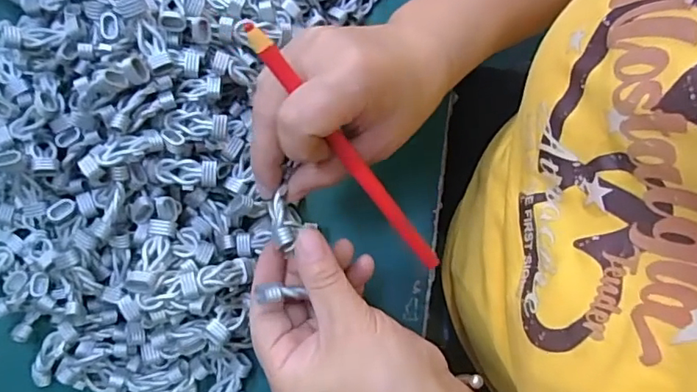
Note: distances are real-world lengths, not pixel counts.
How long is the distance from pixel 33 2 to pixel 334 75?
228 millimetres

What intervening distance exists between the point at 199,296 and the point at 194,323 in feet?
0.08

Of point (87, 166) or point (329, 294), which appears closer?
point (329, 294)

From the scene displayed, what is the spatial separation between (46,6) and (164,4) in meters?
0.08

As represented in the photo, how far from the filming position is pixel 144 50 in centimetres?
31.7

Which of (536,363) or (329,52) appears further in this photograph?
(329,52)

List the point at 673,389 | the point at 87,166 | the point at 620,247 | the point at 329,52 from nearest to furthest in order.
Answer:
the point at 673,389, the point at 620,247, the point at 329,52, the point at 87,166

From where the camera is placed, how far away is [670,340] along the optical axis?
17.3 cm

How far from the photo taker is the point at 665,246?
198mm

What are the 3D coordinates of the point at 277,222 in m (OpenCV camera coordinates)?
(-0.037, 0.014, 0.276)

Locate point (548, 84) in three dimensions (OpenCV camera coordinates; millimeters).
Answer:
(95, -53, 253)

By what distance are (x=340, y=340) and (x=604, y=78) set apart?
0.530 feet

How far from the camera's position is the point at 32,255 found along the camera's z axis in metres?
0.33

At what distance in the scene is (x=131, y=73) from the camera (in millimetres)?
301

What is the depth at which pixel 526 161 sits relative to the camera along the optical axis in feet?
0.88

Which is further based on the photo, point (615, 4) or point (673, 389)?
point (615, 4)

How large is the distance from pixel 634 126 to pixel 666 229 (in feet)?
0.13

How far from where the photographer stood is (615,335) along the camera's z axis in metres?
0.19

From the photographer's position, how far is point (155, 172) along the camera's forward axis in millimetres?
316

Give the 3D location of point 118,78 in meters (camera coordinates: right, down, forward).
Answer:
(-0.130, -0.066, 0.299)

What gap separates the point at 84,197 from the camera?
1.043ft

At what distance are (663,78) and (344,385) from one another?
18.1 cm

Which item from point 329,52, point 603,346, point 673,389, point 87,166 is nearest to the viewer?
point 673,389
